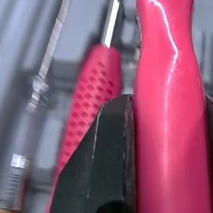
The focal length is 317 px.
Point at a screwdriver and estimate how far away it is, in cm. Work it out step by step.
Location: (168, 140)
Edges: (134, 115), (206, 114)
Size in the image = √((206 - 134)² + (115 - 114)²) = 72 px
Real size ≈ 1.9 cm
Depth = focal length × real size / size in the image = 317 × 1.9 / 72 = 8.4 cm
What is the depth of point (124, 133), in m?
0.071
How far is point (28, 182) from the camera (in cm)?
14.0
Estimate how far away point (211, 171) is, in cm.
8.0
